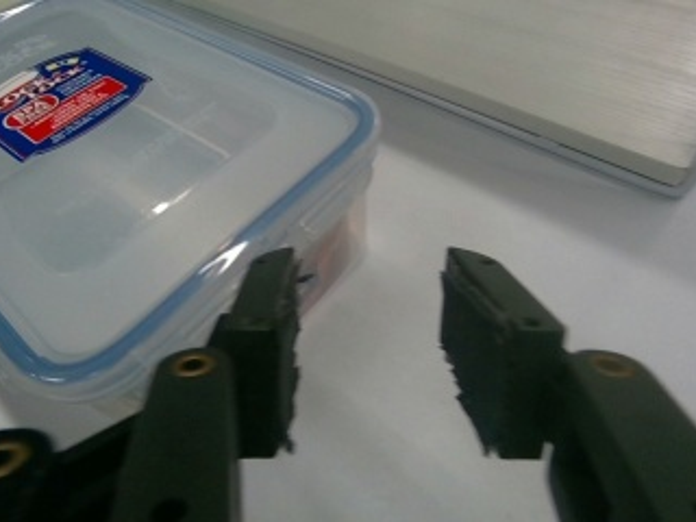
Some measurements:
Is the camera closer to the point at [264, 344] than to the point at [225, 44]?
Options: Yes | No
Yes
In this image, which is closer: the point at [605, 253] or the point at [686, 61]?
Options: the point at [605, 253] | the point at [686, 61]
the point at [605, 253]
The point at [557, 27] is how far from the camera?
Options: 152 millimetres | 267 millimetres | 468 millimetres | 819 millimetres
267 millimetres
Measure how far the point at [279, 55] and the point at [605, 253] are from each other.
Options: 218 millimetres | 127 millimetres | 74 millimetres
218 millimetres
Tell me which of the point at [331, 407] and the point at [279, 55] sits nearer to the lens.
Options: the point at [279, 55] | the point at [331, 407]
the point at [331, 407]
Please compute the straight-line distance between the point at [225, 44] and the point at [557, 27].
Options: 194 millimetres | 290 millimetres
194 millimetres
